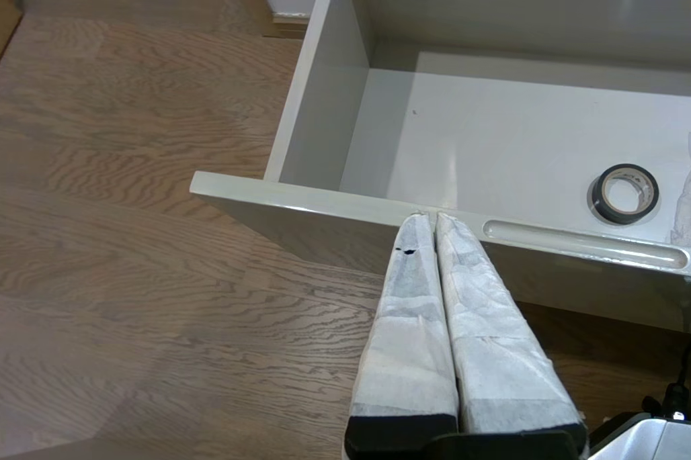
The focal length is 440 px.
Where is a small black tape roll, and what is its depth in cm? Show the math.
Pixel: (633, 173)
Opposite edges: (602, 216), (647, 171)
Span in pixels = √((647 − 602)² + (216 − 171)²) = 64 px
True span ≈ 7.1 cm
Depth = focal length × true span / span in pixels = 440 × 7.1 / 64 = 48.8 cm
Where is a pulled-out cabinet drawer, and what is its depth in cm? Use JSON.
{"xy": [442, 121], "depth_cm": 54.5}
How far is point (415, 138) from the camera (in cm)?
54.4
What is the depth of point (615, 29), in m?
0.476
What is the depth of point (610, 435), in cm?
58.2
